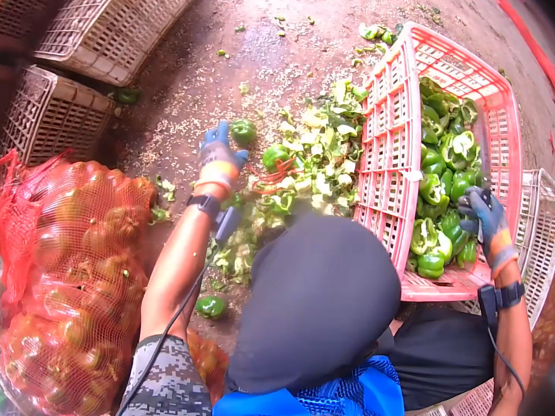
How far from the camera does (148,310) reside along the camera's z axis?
281 millimetres

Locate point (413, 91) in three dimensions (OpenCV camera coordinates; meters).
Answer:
(0.224, -0.191, 0.302)

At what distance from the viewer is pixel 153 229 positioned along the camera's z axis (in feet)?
1.862

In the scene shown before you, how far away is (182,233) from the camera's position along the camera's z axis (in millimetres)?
354

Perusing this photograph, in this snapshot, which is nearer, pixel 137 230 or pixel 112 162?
pixel 137 230

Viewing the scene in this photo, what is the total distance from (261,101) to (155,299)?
522mm

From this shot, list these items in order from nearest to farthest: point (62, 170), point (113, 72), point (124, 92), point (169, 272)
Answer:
point (169, 272), point (62, 170), point (113, 72), point (124, 92)

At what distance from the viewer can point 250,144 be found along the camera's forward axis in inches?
23.03

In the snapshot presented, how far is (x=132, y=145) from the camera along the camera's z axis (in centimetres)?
59.1

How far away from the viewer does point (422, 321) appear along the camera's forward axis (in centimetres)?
42.9

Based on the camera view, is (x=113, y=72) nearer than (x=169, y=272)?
No

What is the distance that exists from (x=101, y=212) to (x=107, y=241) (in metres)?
0.067

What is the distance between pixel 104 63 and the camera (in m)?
0.424

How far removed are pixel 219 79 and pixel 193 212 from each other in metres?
0.414

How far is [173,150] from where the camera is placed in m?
0.595

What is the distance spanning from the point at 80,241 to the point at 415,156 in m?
0.629

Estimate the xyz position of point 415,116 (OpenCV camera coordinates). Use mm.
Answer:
(220, -148, 307)

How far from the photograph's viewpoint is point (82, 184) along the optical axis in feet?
1.270

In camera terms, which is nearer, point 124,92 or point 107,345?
point 107,345

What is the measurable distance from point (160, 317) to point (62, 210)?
32.9 cm

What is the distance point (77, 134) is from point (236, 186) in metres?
0.513

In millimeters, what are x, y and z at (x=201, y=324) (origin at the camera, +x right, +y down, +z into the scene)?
(-236, 371, 657)

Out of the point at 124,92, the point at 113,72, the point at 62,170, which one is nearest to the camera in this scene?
the point at 62,170
